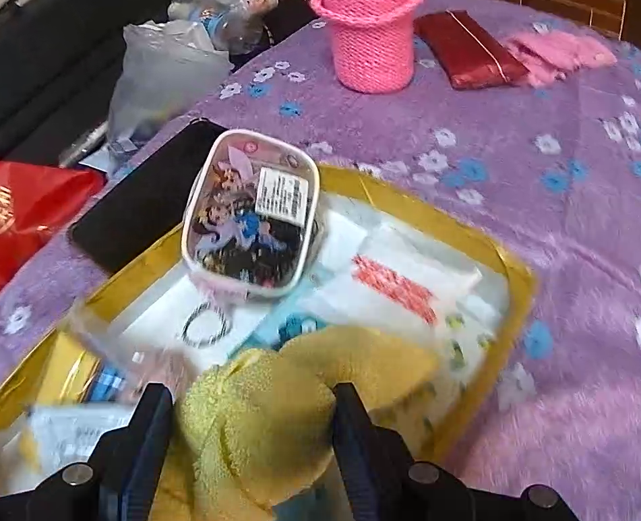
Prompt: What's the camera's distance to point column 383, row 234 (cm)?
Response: 22.7 cm

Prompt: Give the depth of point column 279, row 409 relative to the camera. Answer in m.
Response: 0.108 m

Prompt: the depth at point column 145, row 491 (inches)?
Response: 2.9 in

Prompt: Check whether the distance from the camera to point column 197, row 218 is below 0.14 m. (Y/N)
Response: N

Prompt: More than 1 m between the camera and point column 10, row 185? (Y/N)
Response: N

